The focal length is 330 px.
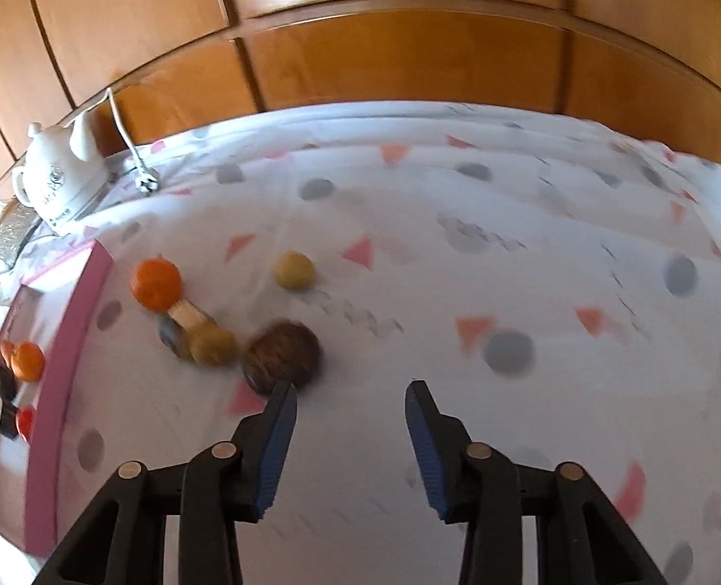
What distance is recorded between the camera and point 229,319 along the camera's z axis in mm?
205

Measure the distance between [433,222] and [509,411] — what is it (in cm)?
14.7

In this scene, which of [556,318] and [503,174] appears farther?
[503,174]

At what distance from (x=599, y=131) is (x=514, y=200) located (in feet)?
0.721

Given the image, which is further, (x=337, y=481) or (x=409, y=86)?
(x=409, y=86)

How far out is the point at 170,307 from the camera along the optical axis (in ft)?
0.687

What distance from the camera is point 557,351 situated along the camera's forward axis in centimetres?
16.1

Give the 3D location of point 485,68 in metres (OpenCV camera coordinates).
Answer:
(0.145, -0.258, 0.287)

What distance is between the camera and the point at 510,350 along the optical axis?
6.61 inches

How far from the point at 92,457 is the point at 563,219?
1.227 ft

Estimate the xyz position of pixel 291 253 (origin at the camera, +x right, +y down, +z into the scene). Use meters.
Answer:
(-0.045, -0.026, 0.209)

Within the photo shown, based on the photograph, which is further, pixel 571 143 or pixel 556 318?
pixel 571 143

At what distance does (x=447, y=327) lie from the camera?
18.3 cm

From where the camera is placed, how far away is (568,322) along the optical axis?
0.565 feet

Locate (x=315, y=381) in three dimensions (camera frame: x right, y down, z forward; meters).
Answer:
(-0.024, 0.049, 0.171)

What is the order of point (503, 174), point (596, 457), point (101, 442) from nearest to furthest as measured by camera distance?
point (596, 457), point (101, 442), point (503, 174)

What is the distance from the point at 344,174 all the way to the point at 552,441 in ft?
0.843

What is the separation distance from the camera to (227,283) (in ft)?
0.738

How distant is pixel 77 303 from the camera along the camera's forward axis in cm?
20.2

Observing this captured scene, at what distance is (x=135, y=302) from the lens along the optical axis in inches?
8.76

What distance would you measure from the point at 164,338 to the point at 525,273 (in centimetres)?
23.7

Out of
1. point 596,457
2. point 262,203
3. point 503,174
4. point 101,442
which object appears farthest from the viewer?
point 262,203

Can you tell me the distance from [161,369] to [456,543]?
0.663 feet
